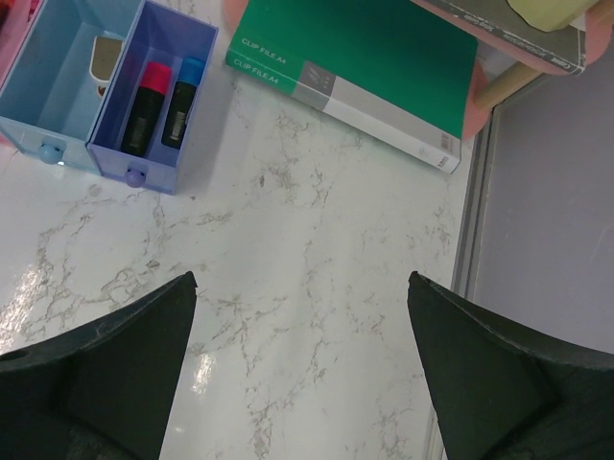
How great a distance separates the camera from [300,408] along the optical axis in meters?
0.399

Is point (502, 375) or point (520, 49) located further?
point (520, 49)

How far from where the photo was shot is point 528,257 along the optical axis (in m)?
0.480

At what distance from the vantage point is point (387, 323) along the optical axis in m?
0.451

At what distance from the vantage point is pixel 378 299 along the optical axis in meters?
0.454

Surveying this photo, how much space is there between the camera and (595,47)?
368 mm

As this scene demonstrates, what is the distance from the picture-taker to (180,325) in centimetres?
13.0

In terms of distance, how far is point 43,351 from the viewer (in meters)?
0.076

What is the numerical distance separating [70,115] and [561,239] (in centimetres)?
56.6

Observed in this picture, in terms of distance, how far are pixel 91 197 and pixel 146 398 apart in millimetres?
336

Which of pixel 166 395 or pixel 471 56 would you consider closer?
pixel 166 395

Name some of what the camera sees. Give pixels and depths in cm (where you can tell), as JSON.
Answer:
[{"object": "purple bin", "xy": [110, 159], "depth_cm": 33.4}, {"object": "light blue bin", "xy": [34, 120]}, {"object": "silver-brown clip", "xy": [103, 56], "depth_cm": 37.1}, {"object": "green clip-file box", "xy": [355, 44], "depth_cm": 46.9}]

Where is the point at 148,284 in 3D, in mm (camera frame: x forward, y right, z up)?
(378, -159, -54)

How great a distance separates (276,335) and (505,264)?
1.080 feet

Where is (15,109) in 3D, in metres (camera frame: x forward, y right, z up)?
(0.331, -0.258, 0.108)

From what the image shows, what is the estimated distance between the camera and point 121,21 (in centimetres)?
39.6

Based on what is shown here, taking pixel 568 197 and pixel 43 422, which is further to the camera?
pixel 568 197

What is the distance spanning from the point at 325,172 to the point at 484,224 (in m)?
0.266
